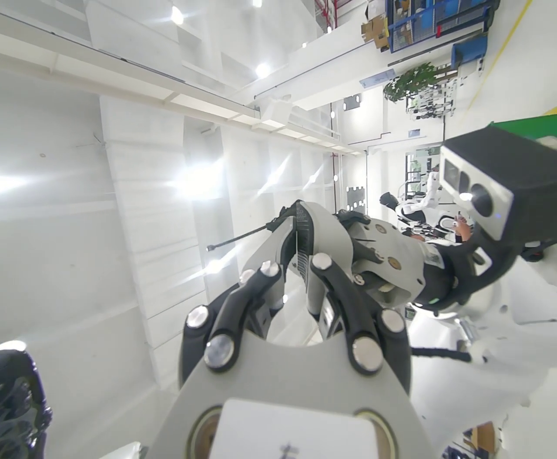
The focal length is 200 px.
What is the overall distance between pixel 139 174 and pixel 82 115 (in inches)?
50.01

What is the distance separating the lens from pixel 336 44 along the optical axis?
4.334 metres

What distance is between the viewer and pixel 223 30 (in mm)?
4421

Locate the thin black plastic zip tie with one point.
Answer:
[238,237]

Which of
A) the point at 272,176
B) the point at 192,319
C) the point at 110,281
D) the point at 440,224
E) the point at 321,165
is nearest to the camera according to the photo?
the point at 192,319

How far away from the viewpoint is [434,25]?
330.2cm

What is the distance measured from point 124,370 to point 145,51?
653.2 centimetres

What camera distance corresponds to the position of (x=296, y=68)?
4.969m

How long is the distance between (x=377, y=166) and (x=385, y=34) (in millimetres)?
4230

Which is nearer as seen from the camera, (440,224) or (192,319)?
(192,319)

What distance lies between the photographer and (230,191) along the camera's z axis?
5.574 metres

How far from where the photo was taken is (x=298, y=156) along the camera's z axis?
22.631 feet

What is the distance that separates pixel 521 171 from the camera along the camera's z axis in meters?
0.086

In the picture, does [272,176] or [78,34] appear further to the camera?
[272,176]

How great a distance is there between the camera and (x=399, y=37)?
3587mm

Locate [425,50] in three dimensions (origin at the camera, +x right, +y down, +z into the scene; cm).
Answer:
(240.6, -302.8, 357.5)

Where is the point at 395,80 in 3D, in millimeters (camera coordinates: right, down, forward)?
(2314, -3102, 4461)

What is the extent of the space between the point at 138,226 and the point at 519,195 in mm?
5457
